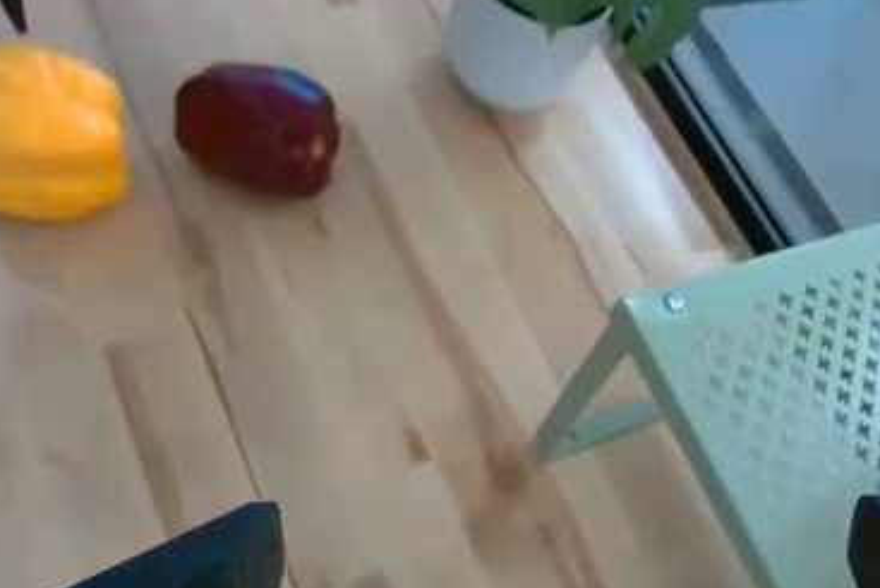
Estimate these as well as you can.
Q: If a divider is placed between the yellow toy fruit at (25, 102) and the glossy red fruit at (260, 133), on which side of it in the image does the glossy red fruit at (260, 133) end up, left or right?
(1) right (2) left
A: (1)
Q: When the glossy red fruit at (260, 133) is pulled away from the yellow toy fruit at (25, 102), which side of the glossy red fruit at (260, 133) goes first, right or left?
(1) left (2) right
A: (2)
